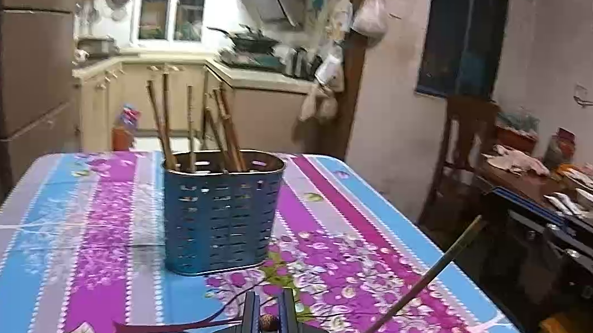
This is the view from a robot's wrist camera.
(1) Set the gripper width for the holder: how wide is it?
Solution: 13.8 cm.
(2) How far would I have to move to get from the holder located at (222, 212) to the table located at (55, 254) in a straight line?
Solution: 25.5 cm.
